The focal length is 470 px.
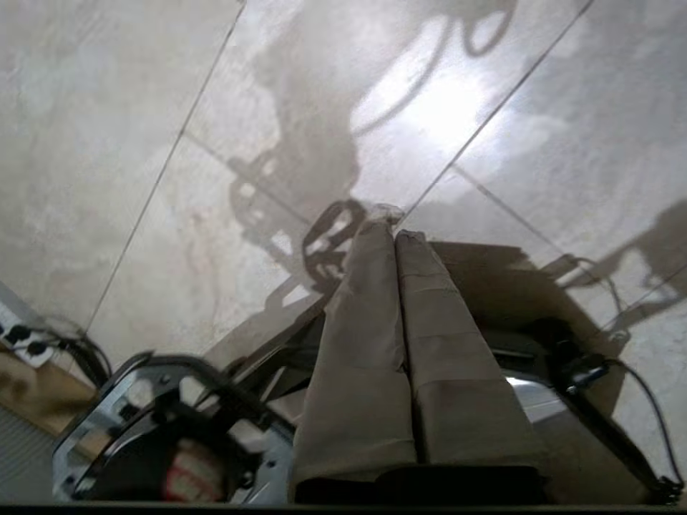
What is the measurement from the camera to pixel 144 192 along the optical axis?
0.758 m

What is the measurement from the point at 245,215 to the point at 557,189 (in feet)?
1.536

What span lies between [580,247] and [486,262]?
0.435 feet

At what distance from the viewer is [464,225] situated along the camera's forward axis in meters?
0.688

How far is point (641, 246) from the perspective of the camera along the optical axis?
2.143 ft

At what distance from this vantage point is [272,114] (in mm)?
672

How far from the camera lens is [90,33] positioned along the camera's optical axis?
669 mm

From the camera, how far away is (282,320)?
2.672 feet

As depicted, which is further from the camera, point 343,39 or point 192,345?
point 192,345

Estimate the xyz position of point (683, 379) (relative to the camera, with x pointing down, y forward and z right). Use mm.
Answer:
(193, 721, 539)

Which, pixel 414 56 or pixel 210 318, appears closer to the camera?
pixel 414 56

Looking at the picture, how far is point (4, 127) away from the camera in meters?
0.753

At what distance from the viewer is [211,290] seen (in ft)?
2.685

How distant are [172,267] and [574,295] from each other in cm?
66.0

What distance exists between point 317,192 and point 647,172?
0.458 m

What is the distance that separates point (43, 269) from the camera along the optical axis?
0.861m

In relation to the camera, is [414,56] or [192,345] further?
[192,345]

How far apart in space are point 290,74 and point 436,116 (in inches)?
8.21

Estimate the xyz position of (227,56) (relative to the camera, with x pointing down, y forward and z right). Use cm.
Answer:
(-28.0, 65.0, -16.1)

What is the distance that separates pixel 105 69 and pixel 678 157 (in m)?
0.806

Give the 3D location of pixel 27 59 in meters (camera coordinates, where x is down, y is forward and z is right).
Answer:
(-0.298, 0.701, -0.473)
